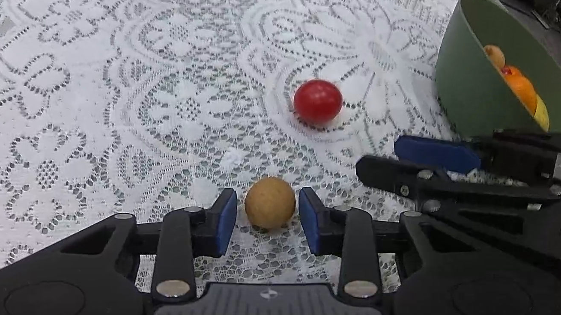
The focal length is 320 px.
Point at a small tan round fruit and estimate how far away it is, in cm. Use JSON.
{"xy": [270, 203], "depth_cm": 15.4}
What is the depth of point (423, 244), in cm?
7.5
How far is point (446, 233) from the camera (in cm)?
8.0
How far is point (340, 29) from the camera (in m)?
0.29
